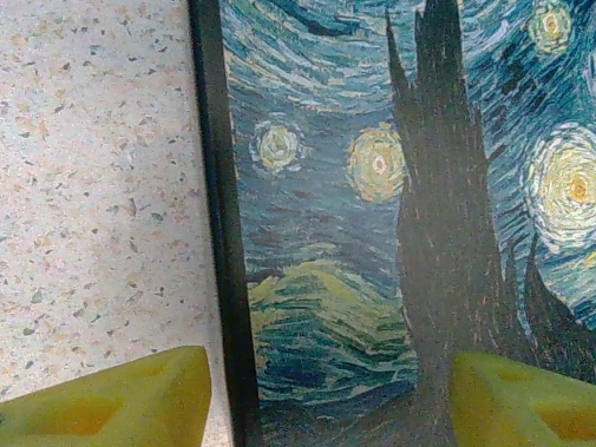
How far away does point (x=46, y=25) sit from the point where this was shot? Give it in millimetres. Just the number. 150
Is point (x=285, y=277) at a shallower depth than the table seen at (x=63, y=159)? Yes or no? yes
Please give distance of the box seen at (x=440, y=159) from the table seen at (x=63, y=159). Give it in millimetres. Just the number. 123
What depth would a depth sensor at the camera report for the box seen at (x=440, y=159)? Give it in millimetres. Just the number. 99
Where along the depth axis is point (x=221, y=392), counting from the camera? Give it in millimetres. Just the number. 176
